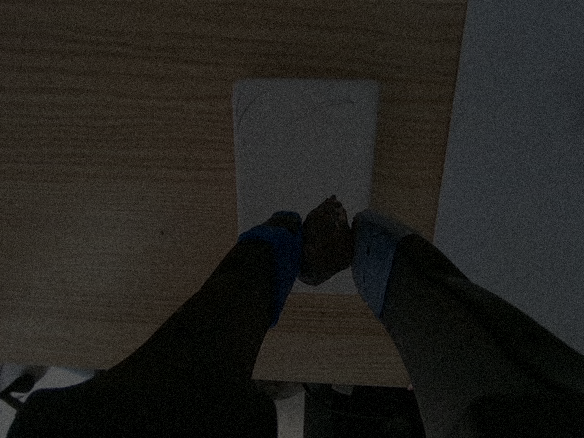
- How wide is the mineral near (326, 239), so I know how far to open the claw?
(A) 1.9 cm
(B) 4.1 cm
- A
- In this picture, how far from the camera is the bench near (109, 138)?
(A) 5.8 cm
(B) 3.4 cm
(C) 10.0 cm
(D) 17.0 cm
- D
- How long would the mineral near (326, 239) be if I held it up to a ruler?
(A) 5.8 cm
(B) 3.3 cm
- B
